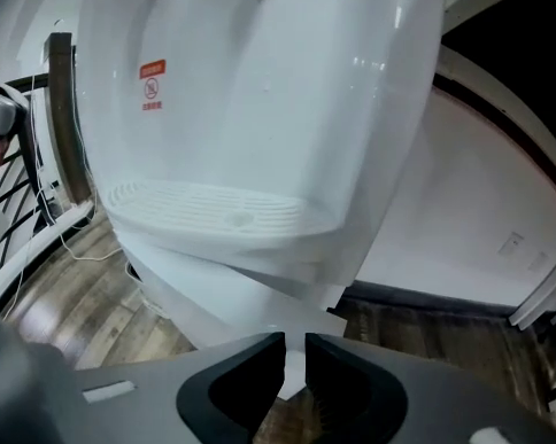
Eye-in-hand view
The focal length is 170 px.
Along the viewing direction, how far away is the surface at x=311, y=219, in centimetres? Leave out the unit. Answer: 11.6
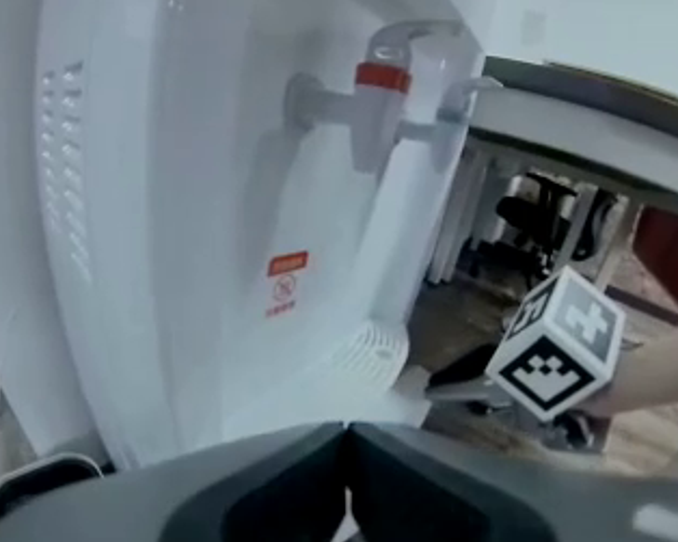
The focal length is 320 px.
Along the viewing direction, how far away is the surface at x=102, y=454, in centimetres? Leave out the unit. Answer: 41.0
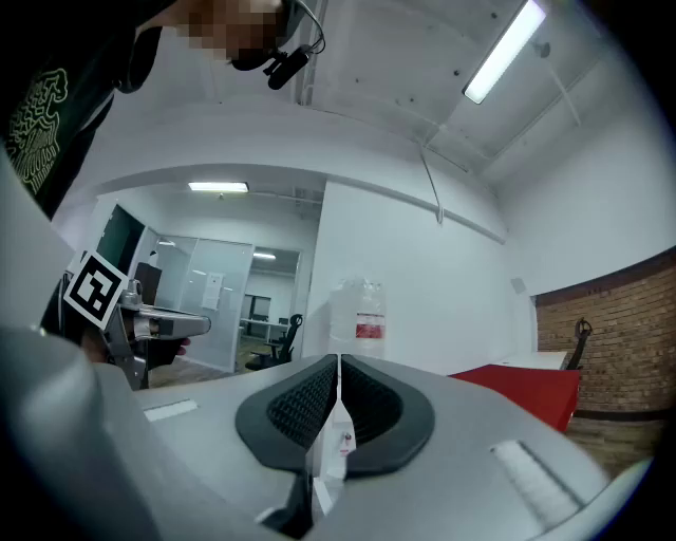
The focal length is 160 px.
Along the viewing direction, how far away is the white wall at x=423, y=243, in centimetres? Leave out the unit. Answer: 111.1
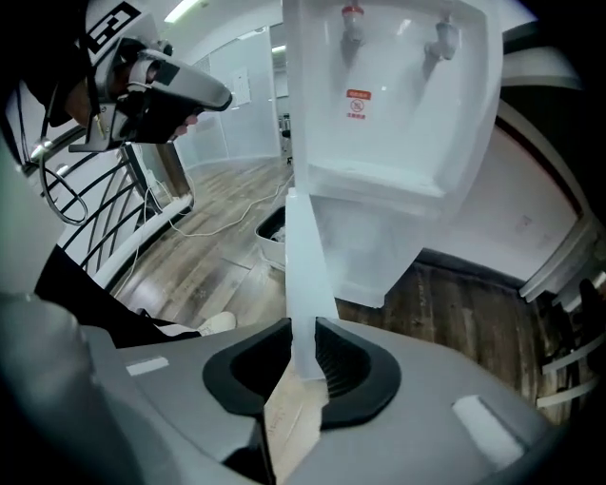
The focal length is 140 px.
Along the viewing direction, how far away is the surface at x=351, y=297, in centimetres? Leave out the unit. Answer: 45.5
